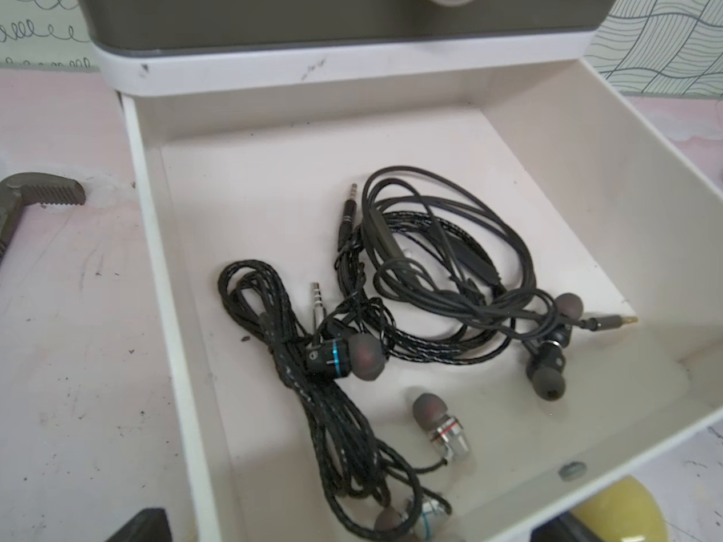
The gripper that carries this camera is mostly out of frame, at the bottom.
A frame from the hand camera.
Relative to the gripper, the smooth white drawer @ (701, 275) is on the right.
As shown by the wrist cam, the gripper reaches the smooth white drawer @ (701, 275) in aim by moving up.
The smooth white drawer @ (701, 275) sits fifteen centimetres from the camera.
